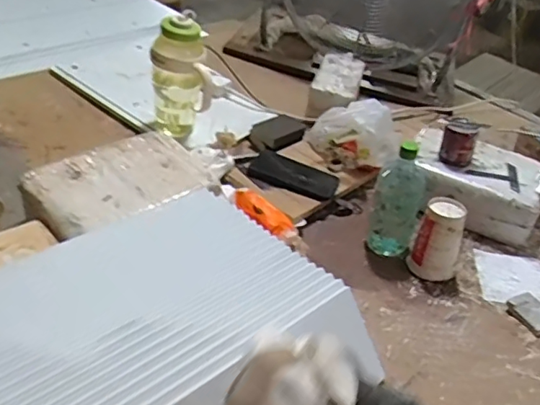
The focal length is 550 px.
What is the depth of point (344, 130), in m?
1.088
